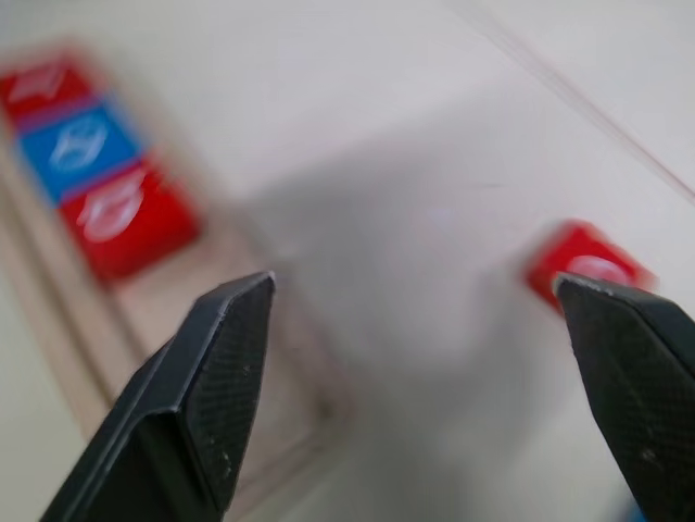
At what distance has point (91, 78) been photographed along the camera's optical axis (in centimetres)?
14.7

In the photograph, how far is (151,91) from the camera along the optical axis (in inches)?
6.05

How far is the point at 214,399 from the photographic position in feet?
0.22

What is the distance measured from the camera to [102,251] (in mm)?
119

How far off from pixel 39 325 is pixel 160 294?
0.03 meters

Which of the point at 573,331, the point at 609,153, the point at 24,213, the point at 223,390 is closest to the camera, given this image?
the point at 223,390

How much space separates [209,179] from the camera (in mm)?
141

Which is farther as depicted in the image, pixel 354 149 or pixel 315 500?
pixel 354 149

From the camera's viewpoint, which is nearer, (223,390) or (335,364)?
(223,390)

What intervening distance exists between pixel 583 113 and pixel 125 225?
189mm

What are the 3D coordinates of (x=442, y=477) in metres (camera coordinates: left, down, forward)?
(-0.026, 0.056, 0.109)

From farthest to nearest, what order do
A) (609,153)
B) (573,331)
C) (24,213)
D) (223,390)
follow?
(609,153) > (24,213) > (573,331) > (223,390)

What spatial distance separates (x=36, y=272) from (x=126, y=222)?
29 mm

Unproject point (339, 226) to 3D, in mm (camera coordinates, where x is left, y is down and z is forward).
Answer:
(1, -11, 141)

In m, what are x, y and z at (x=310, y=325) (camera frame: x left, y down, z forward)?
(0.009, 0.019, 0.124)

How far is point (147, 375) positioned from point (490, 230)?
12.1 cm

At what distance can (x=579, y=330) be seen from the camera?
9.1cm

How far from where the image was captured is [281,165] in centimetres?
14.9

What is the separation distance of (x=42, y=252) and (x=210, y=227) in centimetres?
4.8

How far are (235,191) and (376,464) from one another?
92 mm

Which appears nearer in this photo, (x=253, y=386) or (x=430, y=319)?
(x=253, y=386)

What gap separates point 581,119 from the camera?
7.30 inches

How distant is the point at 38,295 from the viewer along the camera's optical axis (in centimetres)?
11.9
